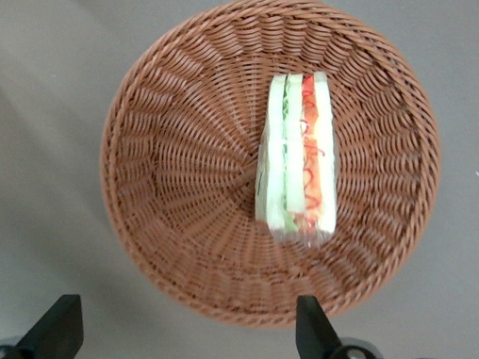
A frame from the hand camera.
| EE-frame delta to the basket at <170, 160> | 3.6 cm to the left, 4.1 cm up and 21.3 cm forward. |
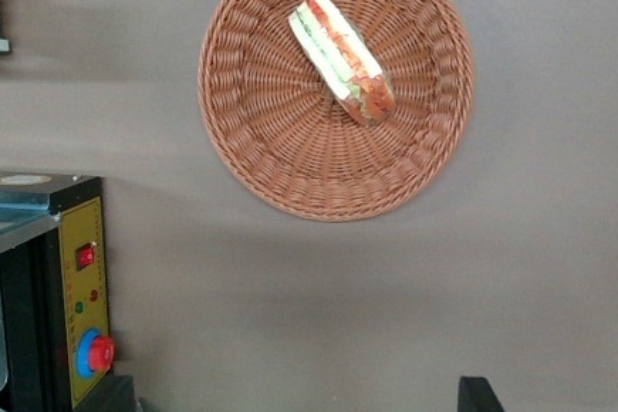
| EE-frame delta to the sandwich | 1.4 cm to the right, 13.6 cm up and 39.1 cm forward. |
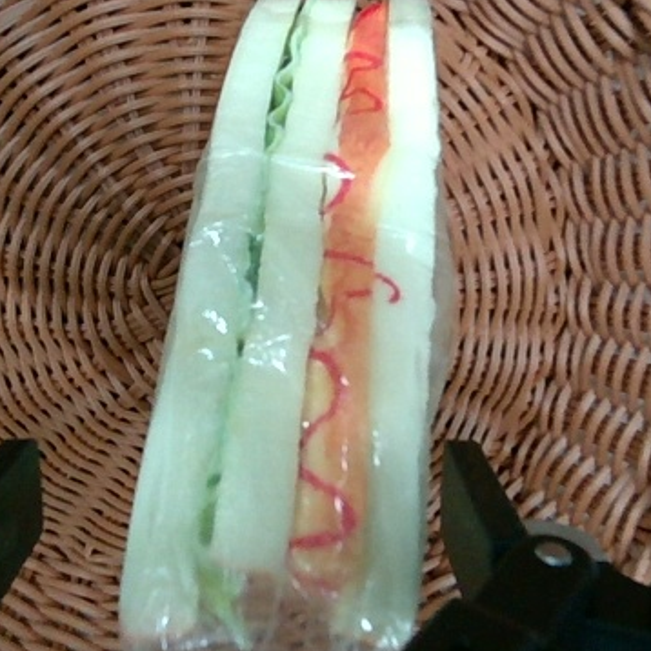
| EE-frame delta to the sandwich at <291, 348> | 1.1 cm to the right, 3.6 cm up and 3.0 cm back. |
